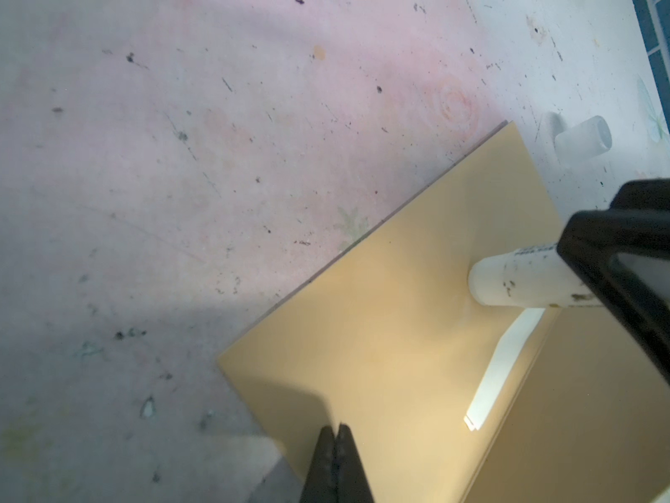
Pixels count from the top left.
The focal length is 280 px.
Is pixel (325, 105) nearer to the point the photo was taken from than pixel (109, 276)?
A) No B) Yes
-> A
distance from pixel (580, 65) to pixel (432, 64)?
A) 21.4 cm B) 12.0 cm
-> A
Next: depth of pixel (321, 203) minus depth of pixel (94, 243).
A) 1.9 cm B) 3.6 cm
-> B
